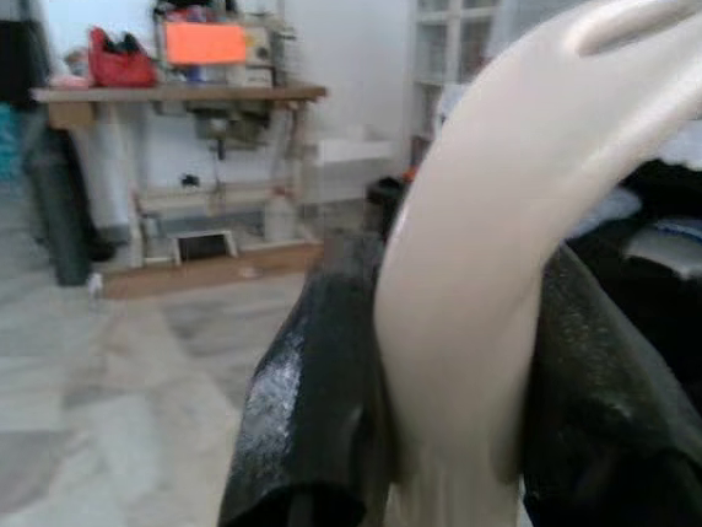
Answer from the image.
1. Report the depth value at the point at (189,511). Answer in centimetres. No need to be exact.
~98 cm
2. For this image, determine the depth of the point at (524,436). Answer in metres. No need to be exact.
~0.06 m
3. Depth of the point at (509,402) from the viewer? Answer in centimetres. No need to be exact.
~6 cm
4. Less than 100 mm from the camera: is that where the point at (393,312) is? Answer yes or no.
yes
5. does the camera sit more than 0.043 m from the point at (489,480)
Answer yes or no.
yes
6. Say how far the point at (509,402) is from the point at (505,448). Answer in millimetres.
~9 mm
